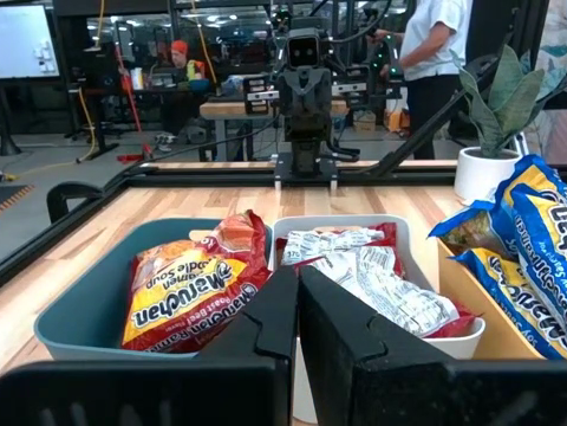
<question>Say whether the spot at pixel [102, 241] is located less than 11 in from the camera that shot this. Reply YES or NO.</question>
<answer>NO</answer>
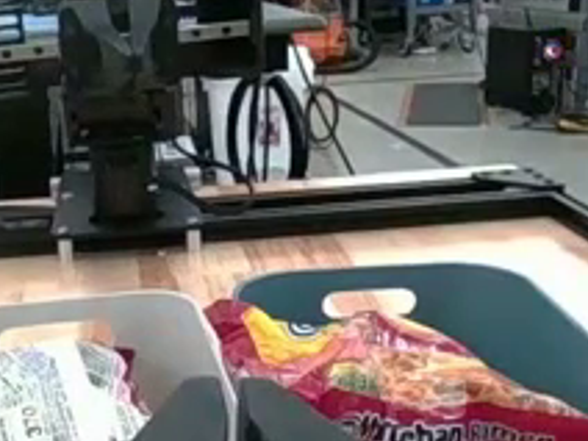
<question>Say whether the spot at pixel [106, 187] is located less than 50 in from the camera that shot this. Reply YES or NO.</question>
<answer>YES</answer>
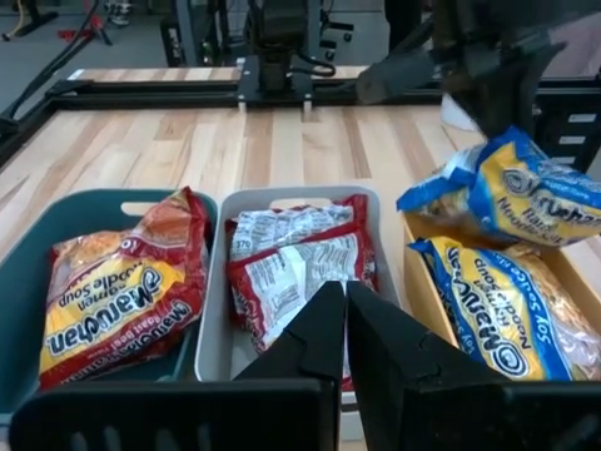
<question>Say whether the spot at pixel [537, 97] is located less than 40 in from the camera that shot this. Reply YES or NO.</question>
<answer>YES</answer>
